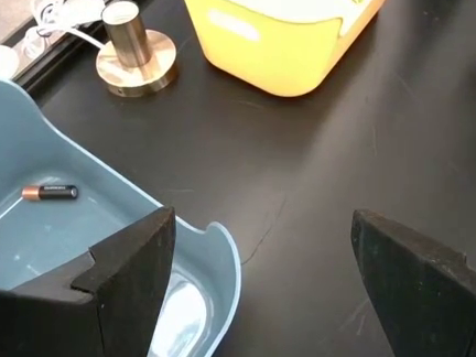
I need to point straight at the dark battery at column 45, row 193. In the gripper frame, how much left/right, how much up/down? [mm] left by 199 mm, then down by 94 mm
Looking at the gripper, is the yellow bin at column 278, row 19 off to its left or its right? right
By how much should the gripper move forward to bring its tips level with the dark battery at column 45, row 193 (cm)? 23.2 cm
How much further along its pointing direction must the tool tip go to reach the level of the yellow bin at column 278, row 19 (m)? 0.270 m
